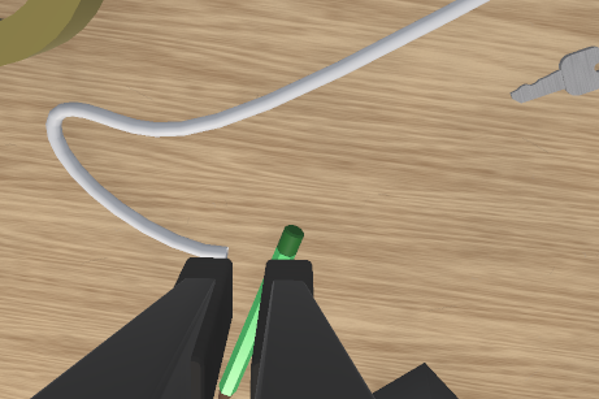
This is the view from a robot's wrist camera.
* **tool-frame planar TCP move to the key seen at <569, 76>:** right 12.5 centimeters, up 3.5 centimeters
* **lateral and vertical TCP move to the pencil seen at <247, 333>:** left 1.7 centimeters, down 9.9 centimeters
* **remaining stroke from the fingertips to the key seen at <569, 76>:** 11.7 centimeters
